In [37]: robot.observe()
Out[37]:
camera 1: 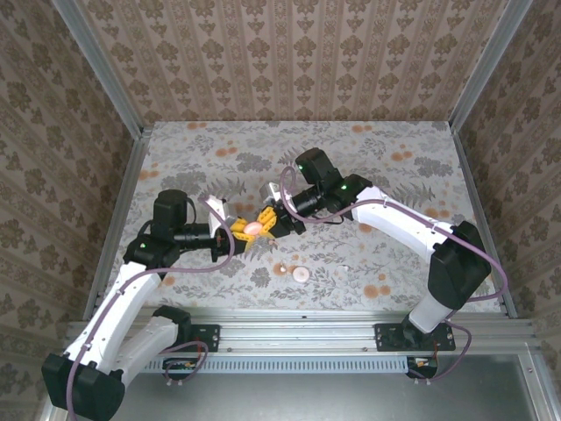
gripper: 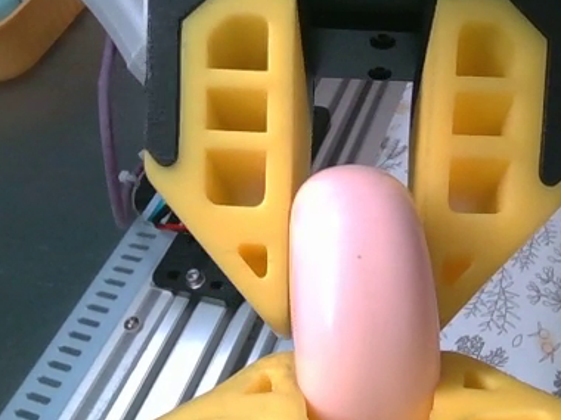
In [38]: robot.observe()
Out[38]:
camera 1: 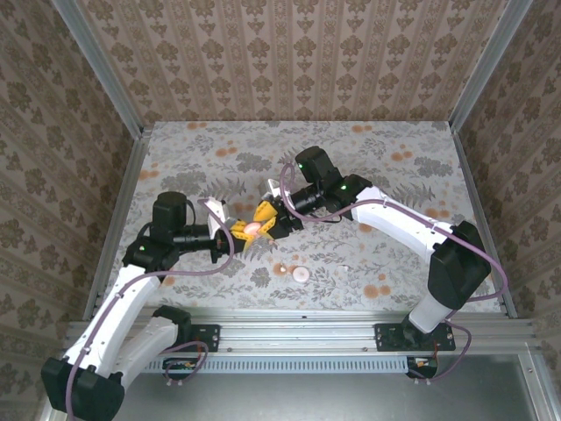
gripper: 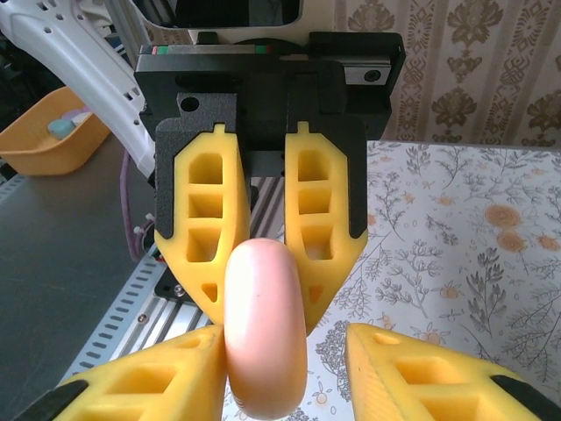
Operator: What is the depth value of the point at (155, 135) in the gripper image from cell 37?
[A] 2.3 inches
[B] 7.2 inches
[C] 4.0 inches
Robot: [C]
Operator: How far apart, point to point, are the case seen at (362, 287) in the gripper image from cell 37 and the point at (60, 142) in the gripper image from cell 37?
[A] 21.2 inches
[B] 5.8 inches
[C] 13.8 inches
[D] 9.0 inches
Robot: [A]
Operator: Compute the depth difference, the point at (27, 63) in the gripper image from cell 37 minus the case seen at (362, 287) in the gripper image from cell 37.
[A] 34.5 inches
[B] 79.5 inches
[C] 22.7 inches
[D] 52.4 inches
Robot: [C]
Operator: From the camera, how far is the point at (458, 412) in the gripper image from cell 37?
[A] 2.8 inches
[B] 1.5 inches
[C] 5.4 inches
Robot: [A]
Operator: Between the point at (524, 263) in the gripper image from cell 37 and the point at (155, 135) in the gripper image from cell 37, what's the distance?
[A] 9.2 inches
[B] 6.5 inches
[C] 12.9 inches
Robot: [C]
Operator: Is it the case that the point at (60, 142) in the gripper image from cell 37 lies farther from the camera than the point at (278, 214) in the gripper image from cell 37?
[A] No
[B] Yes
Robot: [B]
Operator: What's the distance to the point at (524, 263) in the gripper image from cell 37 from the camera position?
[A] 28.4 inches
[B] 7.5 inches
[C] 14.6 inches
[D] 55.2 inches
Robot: [C]
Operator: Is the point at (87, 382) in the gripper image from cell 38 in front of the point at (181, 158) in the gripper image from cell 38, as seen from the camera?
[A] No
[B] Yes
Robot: [B]
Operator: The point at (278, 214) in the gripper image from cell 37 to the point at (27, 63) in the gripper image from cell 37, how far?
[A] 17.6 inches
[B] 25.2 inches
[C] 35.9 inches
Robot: [B]
